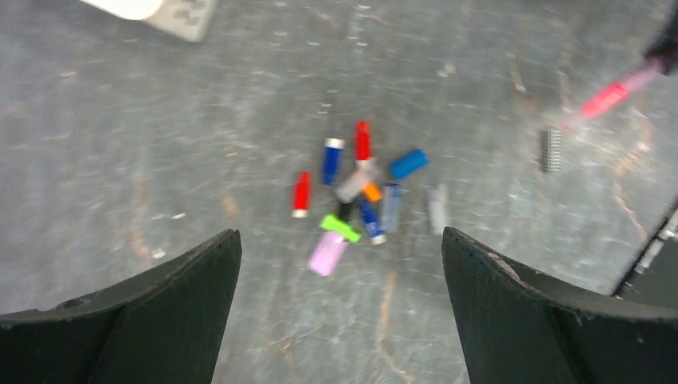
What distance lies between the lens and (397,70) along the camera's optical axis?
29.8cm

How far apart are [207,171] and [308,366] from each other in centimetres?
21.6

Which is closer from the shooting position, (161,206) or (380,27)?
(380,27)

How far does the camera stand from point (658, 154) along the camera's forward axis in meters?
0.272

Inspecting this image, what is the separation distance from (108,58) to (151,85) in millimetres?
54

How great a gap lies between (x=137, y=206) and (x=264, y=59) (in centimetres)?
19.8

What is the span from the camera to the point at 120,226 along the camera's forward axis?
0.358 meters

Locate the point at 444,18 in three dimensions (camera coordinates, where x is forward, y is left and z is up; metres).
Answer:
(0.288, -0.084, 0.147)

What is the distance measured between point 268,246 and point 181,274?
0.242 m

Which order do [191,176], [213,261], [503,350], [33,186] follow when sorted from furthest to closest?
[33,186]
[191,176]
[213,261]
[503,350]

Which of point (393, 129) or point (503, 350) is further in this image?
point (393, 129)

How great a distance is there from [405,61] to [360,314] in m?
0.233

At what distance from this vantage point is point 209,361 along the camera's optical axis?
114mm

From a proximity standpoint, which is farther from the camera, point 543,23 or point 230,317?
point 230,317

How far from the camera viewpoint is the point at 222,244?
126 millimetres

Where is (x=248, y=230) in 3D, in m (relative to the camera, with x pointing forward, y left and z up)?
(0.335, 0.093, -0.036)

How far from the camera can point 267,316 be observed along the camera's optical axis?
341 mm

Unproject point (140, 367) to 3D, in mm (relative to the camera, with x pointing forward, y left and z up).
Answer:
(76, 45, -39)

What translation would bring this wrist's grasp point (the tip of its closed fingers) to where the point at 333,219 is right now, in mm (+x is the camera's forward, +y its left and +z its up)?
(159, 8, -5)

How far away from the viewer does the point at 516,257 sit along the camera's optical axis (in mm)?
297

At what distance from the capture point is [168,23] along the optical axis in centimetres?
27.4

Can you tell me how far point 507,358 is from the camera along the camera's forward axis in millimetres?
89

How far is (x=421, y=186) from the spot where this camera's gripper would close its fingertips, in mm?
172

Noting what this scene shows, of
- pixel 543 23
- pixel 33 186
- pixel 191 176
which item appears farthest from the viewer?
pixel 33 186

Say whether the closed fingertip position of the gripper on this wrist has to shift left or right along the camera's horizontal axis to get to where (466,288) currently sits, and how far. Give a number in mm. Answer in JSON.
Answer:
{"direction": "right", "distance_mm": 44}

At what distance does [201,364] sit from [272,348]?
258mm

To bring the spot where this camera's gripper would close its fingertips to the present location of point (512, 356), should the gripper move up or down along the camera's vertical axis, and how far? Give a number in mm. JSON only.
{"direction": "down", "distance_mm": 23}
